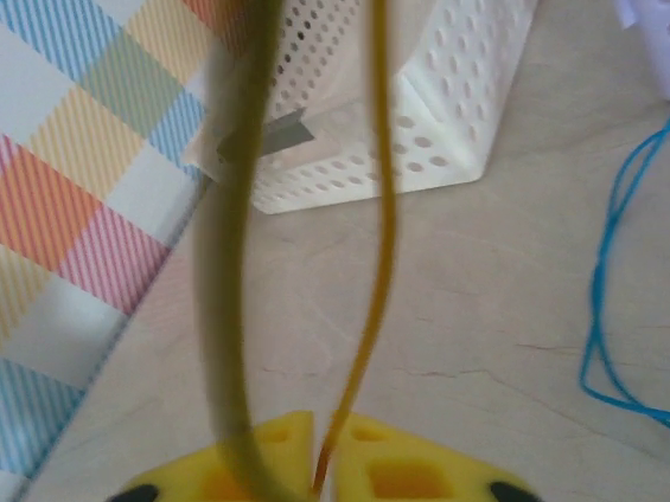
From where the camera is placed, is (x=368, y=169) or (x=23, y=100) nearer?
(x=368, y=169)

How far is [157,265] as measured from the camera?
20.40 inches

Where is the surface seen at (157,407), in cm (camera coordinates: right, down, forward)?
(-12.7, 11.2, 32.5)

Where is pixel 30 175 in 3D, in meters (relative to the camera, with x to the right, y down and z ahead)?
(-0.292, -0.072, 0.431)

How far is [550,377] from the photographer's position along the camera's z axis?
169 millimetres

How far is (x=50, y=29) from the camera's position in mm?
450

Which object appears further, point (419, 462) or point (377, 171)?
point (377, 171)

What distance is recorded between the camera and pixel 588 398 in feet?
0.517

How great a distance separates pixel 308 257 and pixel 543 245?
152 mm

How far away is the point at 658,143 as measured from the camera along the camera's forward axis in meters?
0.196

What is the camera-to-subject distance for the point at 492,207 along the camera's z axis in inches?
9.19

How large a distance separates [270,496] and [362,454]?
1.6 cm

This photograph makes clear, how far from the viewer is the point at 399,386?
0.682ft

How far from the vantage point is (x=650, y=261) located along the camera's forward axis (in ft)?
0.562

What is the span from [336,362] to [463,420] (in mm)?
77

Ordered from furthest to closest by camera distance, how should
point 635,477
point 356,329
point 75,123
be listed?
point 75,123 → point 356,329 → point 635,477

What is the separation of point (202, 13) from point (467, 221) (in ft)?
1.624
